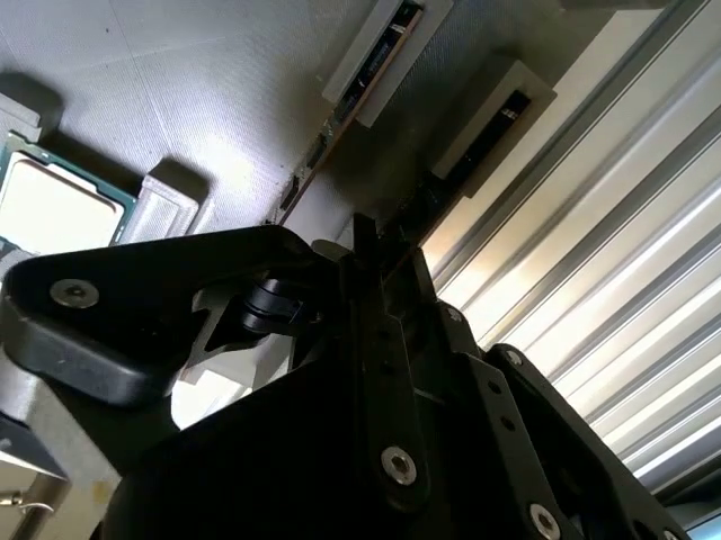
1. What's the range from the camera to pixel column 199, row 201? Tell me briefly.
Pixel column 199, row 201 appears at a camera distance of 13.7 cm.
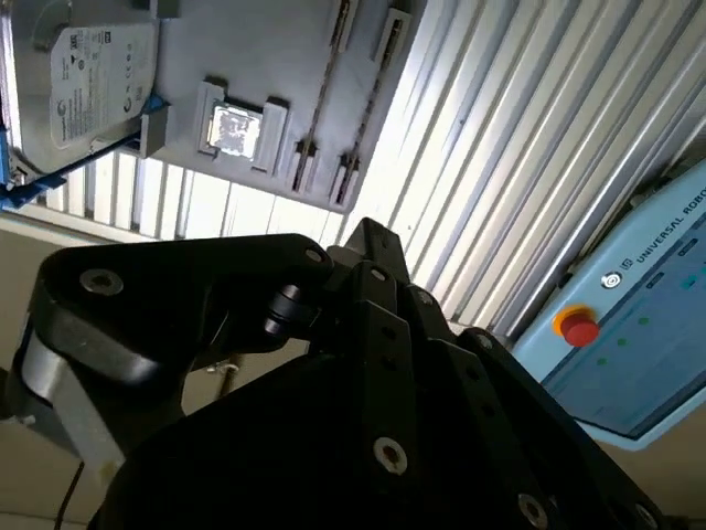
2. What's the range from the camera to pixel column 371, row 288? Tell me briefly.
Pixel column 371, row 288 appears at a camera distance of 11.0 cm.
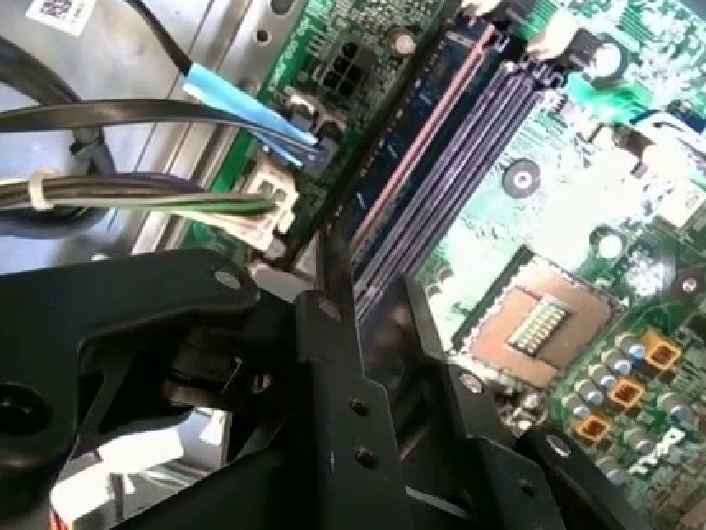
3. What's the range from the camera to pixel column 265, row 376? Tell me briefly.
Pixel column 265, row 376 appears at a camera distance of 10.8 cm.
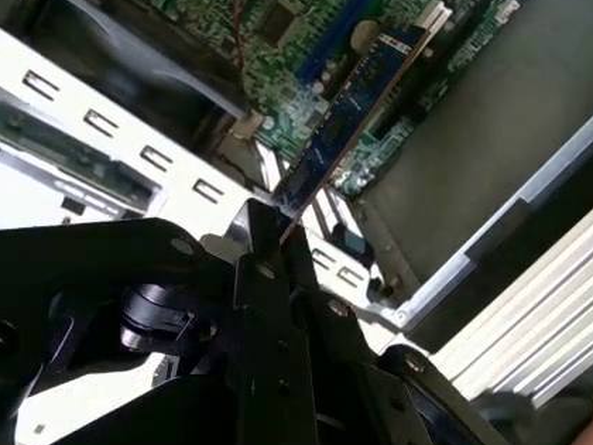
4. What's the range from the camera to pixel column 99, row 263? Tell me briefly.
Pixel column 99, row 263 appears at a camera distance of 9.1 cm.
